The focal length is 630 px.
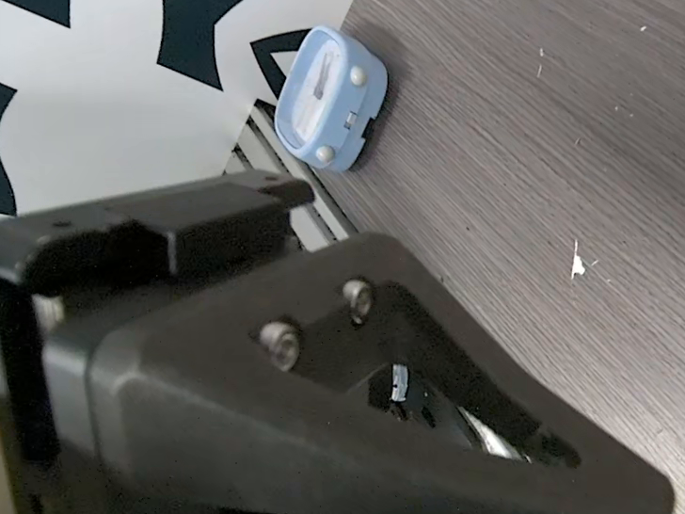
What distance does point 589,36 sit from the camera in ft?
1.184

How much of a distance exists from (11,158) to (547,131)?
1.473ft

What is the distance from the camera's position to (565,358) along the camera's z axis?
0.337 metres

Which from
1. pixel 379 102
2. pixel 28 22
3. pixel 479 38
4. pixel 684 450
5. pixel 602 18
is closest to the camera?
pixel 684 450

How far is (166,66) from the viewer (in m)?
0.613

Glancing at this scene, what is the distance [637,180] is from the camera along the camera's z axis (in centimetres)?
31.9

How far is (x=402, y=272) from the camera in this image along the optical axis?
127mm

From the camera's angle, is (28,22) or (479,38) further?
(28,22)

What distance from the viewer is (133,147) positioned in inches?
25.17

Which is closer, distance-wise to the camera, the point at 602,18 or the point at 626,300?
the point at 626,300

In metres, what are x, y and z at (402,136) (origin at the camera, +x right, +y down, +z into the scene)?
(0.048, -0.084, 0.484)

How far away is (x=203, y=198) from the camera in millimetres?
126

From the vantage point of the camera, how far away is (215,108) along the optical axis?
0.650 m

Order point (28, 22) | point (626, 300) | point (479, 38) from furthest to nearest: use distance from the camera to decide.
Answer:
point (28, 22)
point (479, 38)
point (626, 300)

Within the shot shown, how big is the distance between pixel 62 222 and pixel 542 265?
0.299 m

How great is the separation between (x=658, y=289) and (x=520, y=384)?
22.9cm

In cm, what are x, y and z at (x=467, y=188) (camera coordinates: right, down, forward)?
(8.5, -4.2, 42.1)

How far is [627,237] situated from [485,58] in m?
0.167

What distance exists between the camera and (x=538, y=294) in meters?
0.359

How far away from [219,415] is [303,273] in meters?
0.037

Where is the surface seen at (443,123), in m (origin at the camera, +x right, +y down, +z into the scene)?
(0.073, -0.087, 0.448)

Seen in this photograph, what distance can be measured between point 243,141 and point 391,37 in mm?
213

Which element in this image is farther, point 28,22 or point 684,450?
point 28,22
